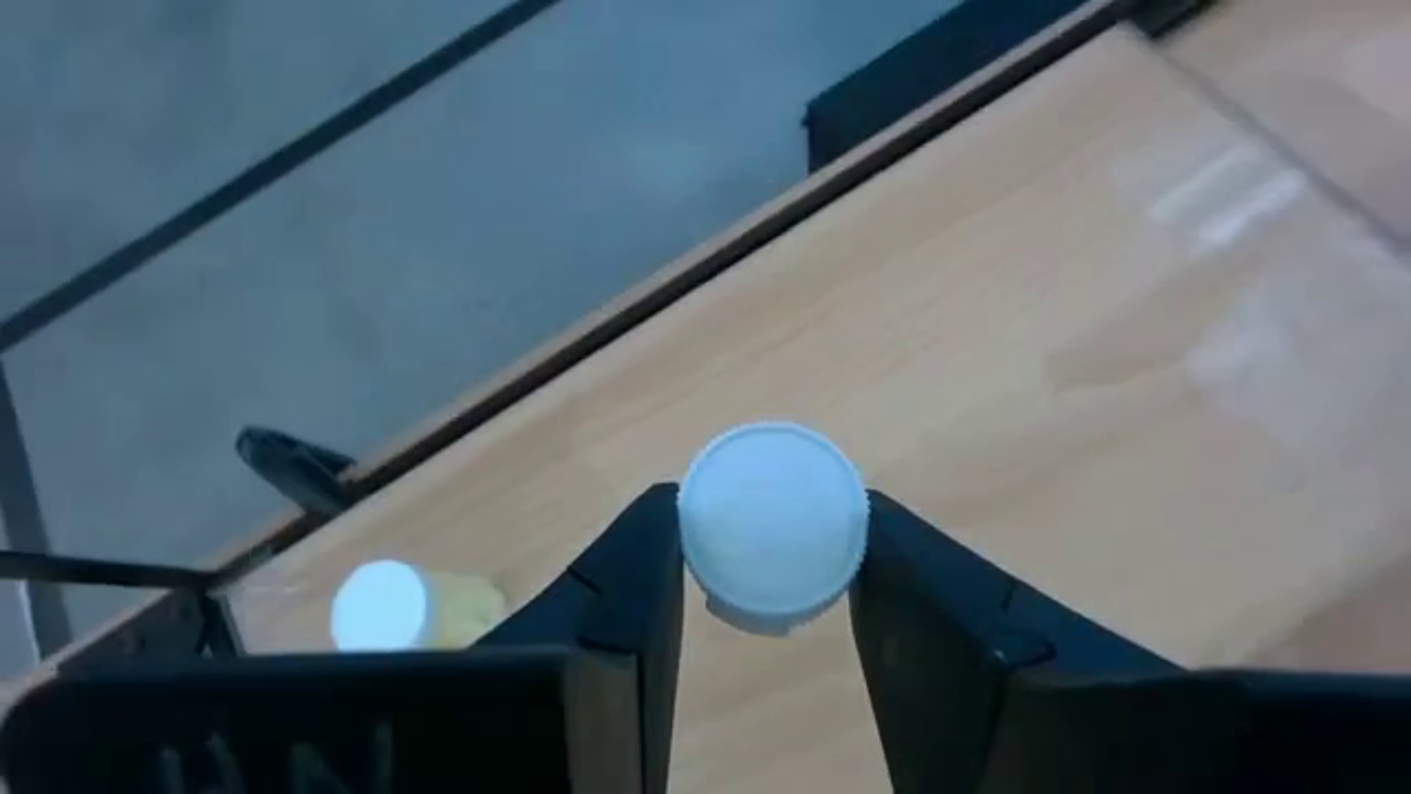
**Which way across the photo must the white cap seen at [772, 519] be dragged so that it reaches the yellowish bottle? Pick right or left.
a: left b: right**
a

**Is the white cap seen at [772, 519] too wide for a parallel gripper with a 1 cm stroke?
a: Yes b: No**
a

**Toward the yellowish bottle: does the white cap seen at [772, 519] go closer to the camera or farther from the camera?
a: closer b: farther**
b

